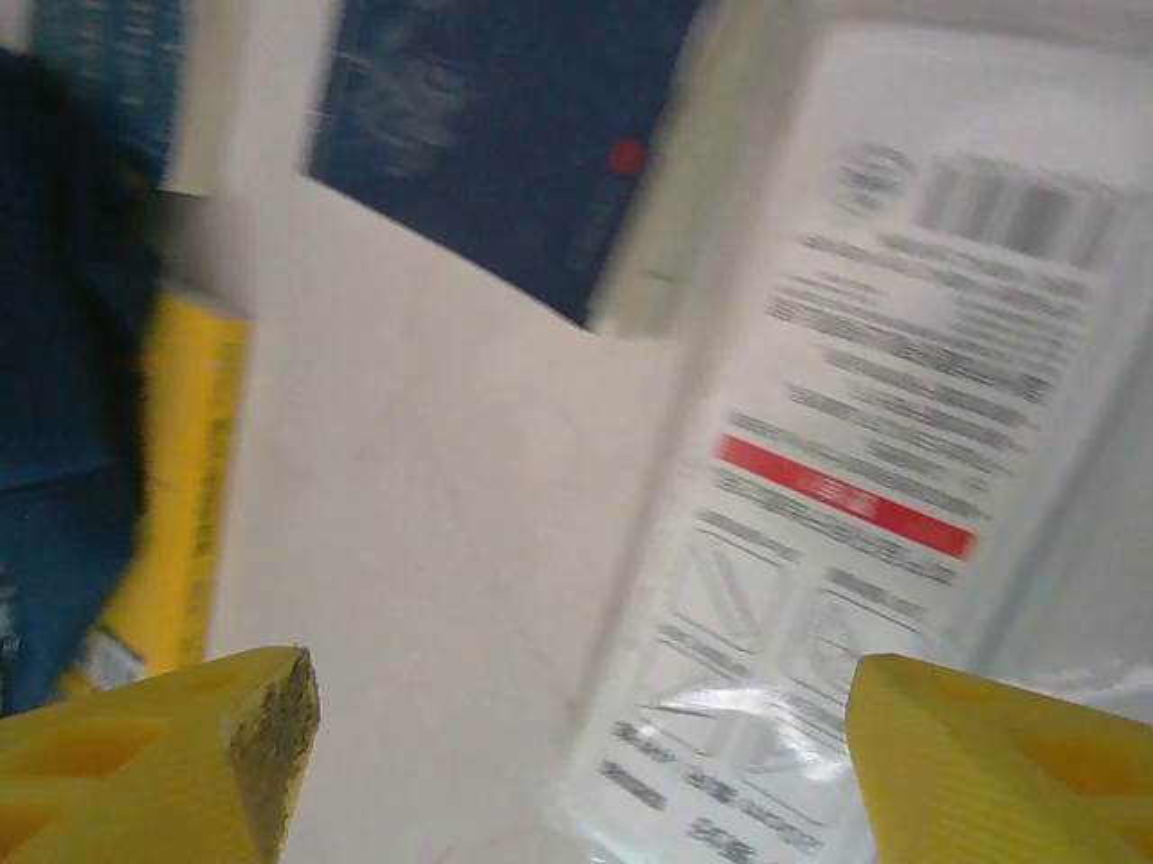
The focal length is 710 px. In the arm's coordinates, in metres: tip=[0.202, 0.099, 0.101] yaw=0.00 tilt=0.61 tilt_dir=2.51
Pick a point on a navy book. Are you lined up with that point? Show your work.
Navy book: pixel (490, 125)
Spot straight below the gripper: (756, 541)
Error right in the image: about -0.068 m
Error up in the image: about 0.100 m
Image right, in the arm's axes = (cos(yaw), sin(yaw)) = (cos(0.00), sin(0.00)) = (1.000, 0.000)
Image up, in the arm's axes = (-sin(yaw), cos(yaw)) = (0.000, 1.000)
Move = error right * image right + error up * image up = -0.068 * (1.000, 0.000) + 0.100 * (0.000, 1.000) = (-0.068, 0.100) m
Target = tip + move = (0.202, 0.099) + (-0.068, 0.100) = (0.134, 0.199) m
Length of the move = sqrt((-0.068)^2 + 0.100^2) = 0.121 m
Lined up (within 0.02 m)? 0.121 >= 0.02, so no
